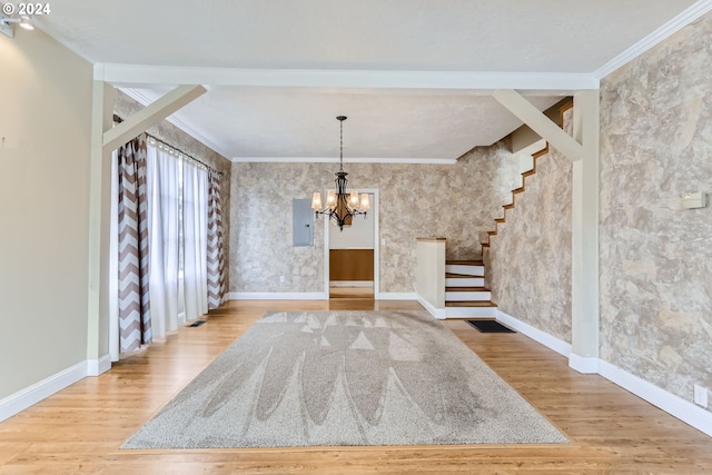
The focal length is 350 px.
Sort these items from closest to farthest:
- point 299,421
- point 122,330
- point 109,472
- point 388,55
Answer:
1. point 109,472
2. point 299,421
3. point 388,55
4. point 122,330

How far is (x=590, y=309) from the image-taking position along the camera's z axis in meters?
3.12

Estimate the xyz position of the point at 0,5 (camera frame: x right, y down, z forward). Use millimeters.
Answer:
(-2208, -1444, 2174)

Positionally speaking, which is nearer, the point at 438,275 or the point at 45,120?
the point at 45,120

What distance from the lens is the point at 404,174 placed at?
22.2 feet

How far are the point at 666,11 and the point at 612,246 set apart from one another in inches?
66.6

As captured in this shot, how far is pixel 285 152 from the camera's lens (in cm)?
627

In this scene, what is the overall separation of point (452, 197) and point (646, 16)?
4514mm

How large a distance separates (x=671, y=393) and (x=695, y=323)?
0.53 m

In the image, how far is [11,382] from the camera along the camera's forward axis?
226 centimetres

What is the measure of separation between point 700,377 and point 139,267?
457 centimetres

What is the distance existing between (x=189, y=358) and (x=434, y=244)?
3611 millimetres

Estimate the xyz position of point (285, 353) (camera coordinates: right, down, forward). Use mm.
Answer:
(-706, 1156, 3496)

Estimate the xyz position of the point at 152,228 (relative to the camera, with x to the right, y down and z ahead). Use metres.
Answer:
(-2.29, -0.10, 3.95)

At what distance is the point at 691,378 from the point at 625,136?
5.98ft

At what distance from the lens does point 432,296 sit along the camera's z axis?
550 centimetres

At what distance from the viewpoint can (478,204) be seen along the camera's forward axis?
22.1 ft

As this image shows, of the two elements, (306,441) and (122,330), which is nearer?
(306,441)

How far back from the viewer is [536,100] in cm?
392

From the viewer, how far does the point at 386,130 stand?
4.93m

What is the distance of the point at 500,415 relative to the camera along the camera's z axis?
227 centimetres

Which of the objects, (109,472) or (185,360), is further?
(185,360)

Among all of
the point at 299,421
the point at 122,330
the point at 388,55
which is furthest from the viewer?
the point at 122,330
